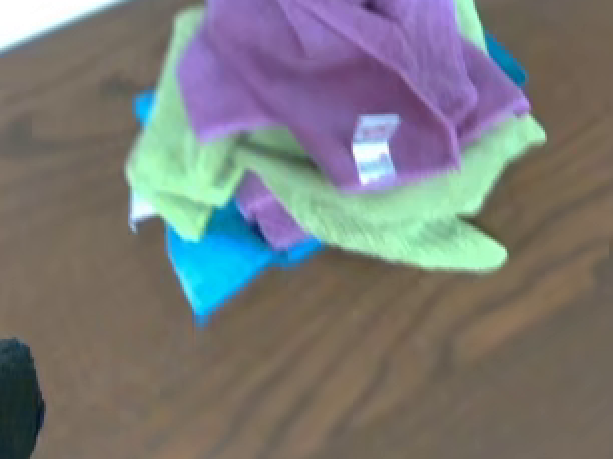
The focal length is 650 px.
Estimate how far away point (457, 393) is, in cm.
35.7
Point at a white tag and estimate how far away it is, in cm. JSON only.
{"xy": [377, 125], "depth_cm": 32.5}
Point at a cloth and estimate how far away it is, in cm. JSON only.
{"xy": [327, 45], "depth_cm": 30.8}
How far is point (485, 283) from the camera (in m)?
0.383
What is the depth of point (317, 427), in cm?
35.2
